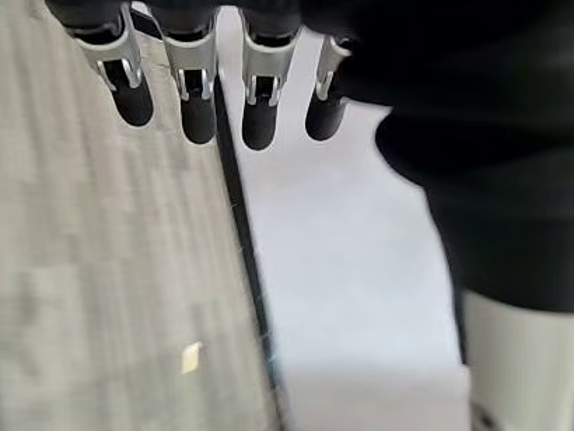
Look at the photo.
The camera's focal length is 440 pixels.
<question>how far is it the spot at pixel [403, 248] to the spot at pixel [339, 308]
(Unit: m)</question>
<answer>0.20 m</answer>
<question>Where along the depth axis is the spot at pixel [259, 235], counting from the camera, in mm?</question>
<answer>1110 mm</answer>
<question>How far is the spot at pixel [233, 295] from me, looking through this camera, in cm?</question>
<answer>104 cm</answer>
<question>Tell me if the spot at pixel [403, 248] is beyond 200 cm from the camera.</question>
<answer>no</answer>
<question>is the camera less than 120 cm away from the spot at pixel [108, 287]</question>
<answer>yes</answer>
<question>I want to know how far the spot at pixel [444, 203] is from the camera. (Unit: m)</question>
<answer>0.08 m</answer>
